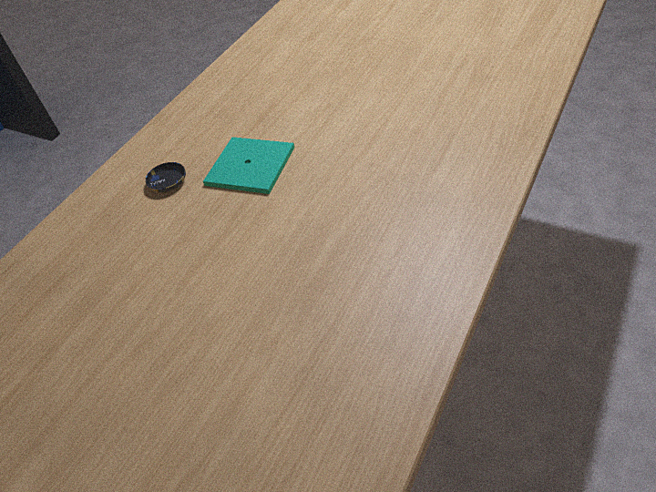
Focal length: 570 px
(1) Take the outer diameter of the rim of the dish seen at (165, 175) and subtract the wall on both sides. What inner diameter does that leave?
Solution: 5.3 centimeters
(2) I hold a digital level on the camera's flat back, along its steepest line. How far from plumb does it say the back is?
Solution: 48°
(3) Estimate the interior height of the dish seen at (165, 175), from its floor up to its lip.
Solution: 1.0 centimeters
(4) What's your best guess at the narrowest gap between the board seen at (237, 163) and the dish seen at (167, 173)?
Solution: 2.8 centimeters
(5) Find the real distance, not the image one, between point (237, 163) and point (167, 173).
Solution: 10.2 centimeters
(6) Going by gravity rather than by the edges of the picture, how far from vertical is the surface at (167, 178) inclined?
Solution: 90°
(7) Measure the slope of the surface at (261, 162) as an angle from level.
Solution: 0°
